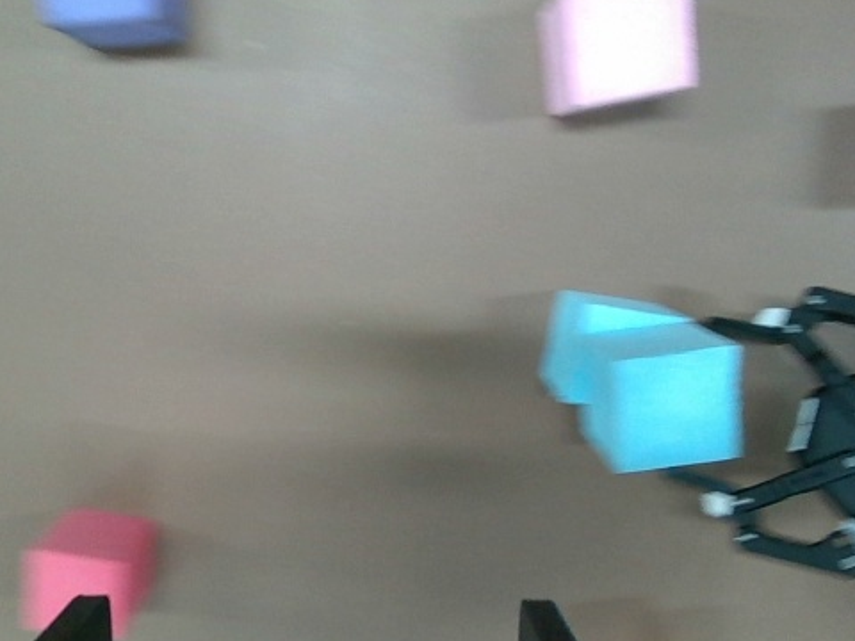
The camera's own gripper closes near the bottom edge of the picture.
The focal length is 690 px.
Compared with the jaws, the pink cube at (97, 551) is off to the left.
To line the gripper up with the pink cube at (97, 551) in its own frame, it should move 160 millimeters left and 89 millimeters down.
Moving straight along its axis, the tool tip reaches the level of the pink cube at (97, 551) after 269 millimeters.
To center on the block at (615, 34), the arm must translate right.
